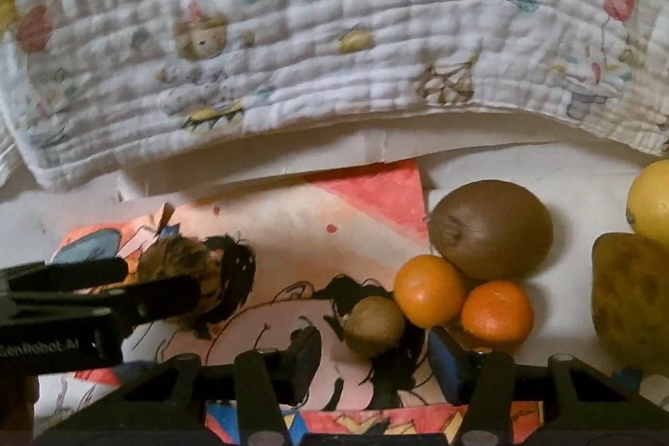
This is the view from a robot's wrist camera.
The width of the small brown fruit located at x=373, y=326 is 2.9 cm.
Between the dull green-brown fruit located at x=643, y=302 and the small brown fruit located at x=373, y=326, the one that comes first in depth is the dull green-brown fruit.
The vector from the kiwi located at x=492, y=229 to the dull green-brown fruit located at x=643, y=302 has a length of 7.5 cm.
